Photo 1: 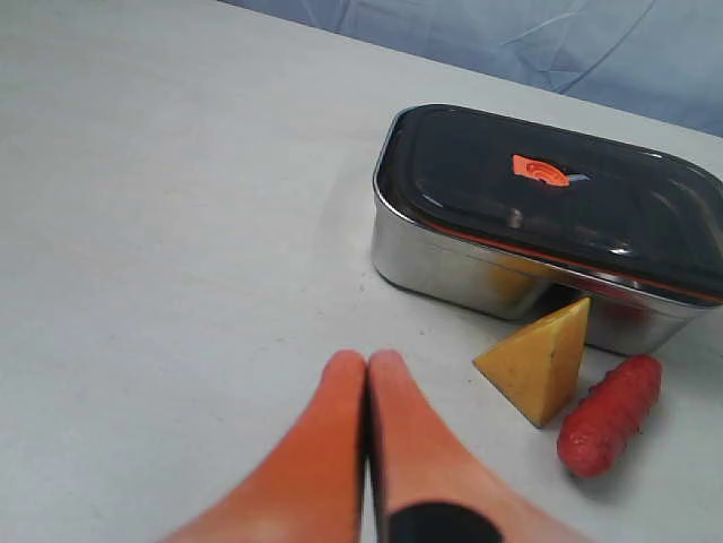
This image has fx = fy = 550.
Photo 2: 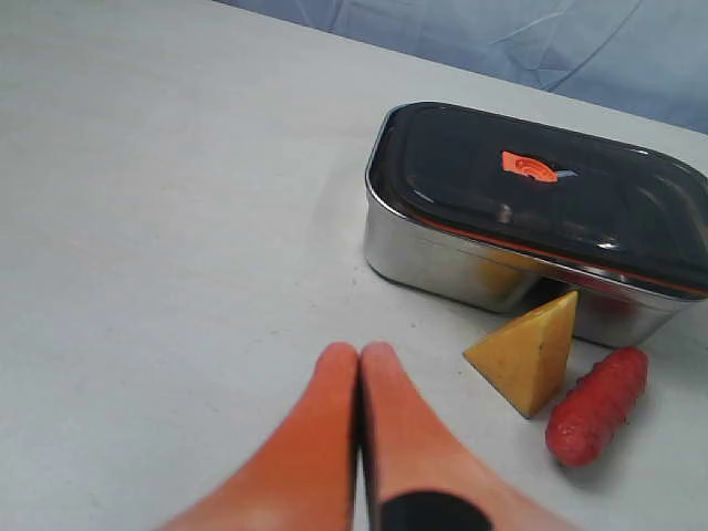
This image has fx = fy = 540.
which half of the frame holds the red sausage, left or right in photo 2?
right
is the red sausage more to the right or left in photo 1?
right
